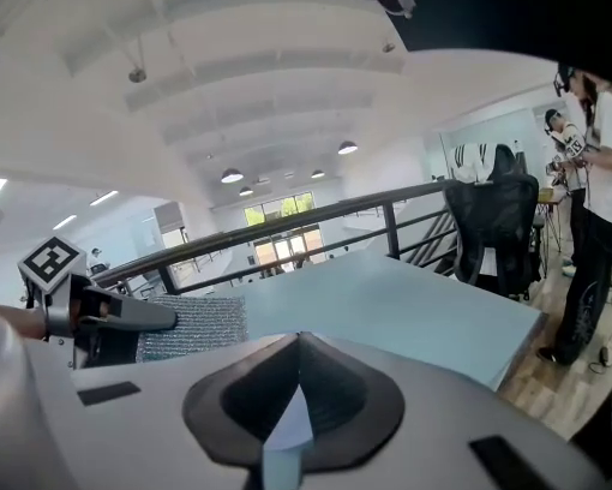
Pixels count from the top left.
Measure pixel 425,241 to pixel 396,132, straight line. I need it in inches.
Estimated: 167.1 inches.
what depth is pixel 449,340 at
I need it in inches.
Depth: 11.0 inches.
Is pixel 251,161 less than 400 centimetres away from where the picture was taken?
Nope.
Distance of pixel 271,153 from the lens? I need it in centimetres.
557.6 centimetres from the camera.
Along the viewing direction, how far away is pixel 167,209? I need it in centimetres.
Approximately 493.2 centimetres.
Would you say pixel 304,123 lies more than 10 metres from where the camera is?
Nope.
